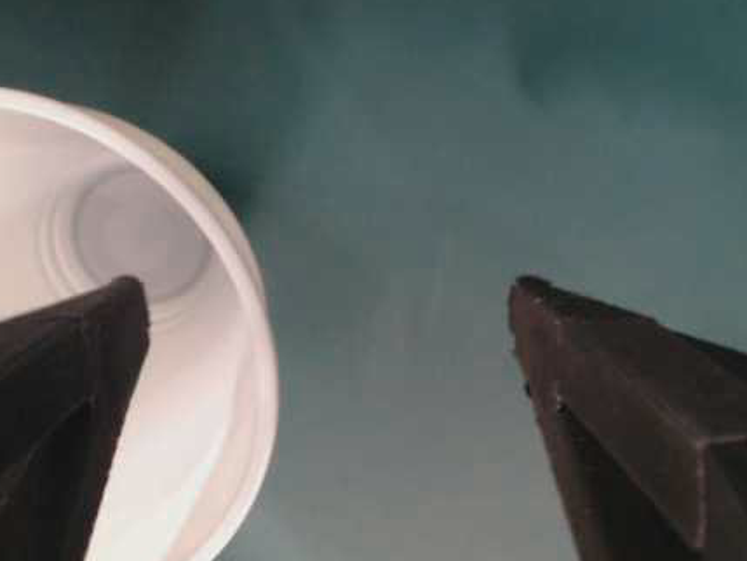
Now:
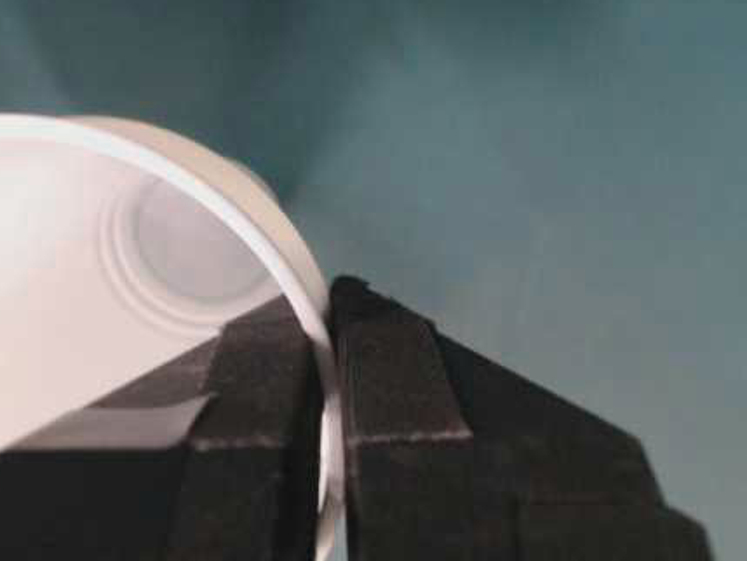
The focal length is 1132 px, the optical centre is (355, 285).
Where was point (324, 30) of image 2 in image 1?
[217, 42]
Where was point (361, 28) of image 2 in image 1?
[253, 39]
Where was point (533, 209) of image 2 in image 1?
[435, 217]
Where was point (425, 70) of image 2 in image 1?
[319, 79]
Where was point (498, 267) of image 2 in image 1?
[403, 276]
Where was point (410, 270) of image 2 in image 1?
[315, 281]
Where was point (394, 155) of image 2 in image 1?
[293, 166]
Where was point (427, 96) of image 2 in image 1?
[322, 106]
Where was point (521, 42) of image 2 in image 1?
[413, 49]
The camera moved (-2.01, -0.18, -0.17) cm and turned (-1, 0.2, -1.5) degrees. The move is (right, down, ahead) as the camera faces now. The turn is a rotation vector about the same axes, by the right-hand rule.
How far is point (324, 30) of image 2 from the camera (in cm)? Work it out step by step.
Same point in image 1: (217, 42)
Lens distortion: small
With the camera's turn undone = (217, 42) rotated by (1, -0.2, 1.5) degrees = (219, 18)
Parallax in x = 219 - 324 = -105 px
Pixels from centre = 219 - 355 = -136 px
Depth = (focal length * move right - pixels from centre * move ahead) / parallax = (1132 * (-2.01) - (-136) * (-0.17)) / (-105) = (-2275.32 - 23.12) / (-105) = -2298.44 / (-105) = 21.9 cm
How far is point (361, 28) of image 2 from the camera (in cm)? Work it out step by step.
Same point in image 1: (253, 39)
Lens distortion: small
With the camera's turn undone = (253, 39) rotated by (1, -0.2, 1.5) degrees = (255, 15)
Parallax in x = 255 - 361 = -106 px
Pixels from centre = 255 - 355 = -100 px
Depth = (focal length * move right - pixels from centre * move ahead) / parallax = (1132 * (-2.01) - (-100) * (-0.17)) / (-106) = (-2275.32 - 17) / (-106) = -2292.32 / (-106) = 21.6 cm
